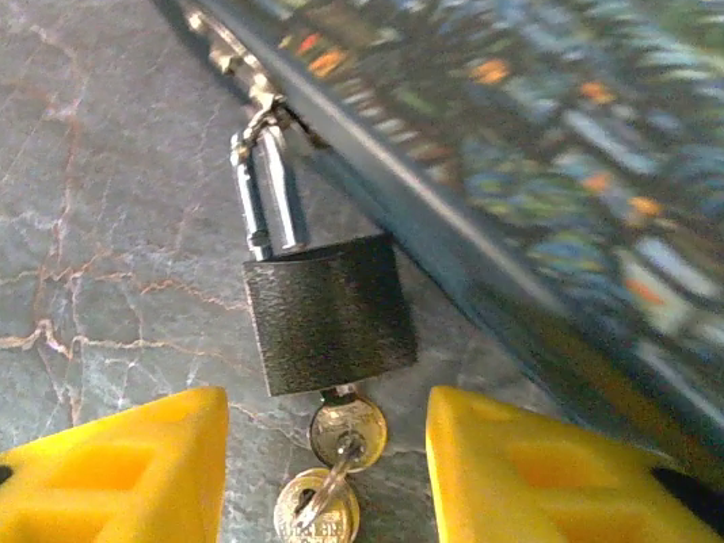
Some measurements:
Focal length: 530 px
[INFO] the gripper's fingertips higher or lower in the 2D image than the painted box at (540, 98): lower
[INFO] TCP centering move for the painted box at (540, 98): right: 0.020 meters; up: 0.060 meters
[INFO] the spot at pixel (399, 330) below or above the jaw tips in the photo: above
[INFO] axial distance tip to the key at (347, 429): 0.014 meters
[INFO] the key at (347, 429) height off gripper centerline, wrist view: down: 0.020 meters
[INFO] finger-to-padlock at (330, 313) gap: 0.018 meters
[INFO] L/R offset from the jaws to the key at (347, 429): right: 0.004 meters
